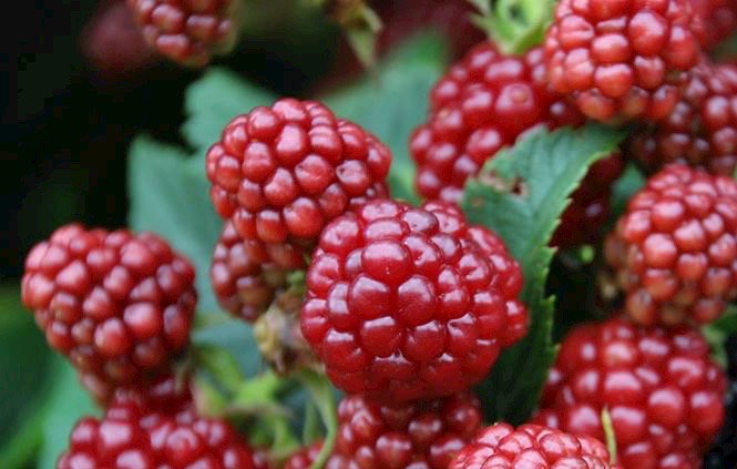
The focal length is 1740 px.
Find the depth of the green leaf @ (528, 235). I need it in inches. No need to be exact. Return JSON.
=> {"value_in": 7}
